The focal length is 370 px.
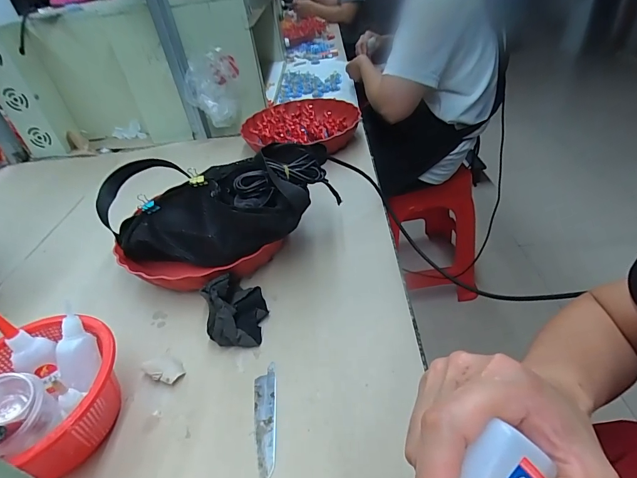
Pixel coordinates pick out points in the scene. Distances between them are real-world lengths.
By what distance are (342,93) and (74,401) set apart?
923mm

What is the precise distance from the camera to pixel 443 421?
0.149m

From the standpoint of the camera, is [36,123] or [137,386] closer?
[137,386]

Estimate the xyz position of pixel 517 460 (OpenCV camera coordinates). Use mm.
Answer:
(77, 85, 141)

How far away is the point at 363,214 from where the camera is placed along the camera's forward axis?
0.544 metres

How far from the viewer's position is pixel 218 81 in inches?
31.48

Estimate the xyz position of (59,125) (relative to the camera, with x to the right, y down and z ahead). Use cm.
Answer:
(-60.3, -26.4, 86.3)

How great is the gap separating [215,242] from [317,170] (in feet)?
0.526

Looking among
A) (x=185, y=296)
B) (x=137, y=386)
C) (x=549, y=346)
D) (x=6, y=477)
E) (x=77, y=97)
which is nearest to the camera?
(x=6, y=477)

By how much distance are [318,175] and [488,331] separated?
1.069m

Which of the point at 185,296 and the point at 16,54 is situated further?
the point at 16,54

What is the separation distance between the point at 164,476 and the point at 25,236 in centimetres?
52.0

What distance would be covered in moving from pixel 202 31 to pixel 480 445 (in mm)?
845

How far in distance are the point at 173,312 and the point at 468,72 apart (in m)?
0.778

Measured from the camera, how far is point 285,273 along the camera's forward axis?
19.03 inches

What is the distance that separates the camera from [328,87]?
104.2cm

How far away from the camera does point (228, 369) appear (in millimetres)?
383

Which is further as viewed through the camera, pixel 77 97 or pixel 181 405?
pixel 77 97

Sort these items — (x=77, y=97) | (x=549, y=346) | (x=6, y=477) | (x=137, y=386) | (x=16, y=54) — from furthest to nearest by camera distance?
(x=77, y=97) → (x=16, y=54) → (x=137, y=386) → (x=549, y=346) → (x=6, y=477)

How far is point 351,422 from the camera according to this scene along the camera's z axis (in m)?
0.325

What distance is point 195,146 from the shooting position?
0.825 meters

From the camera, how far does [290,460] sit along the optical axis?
0.307 metres

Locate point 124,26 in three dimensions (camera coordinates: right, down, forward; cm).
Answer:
(-38.8, -42.7, 74.4)
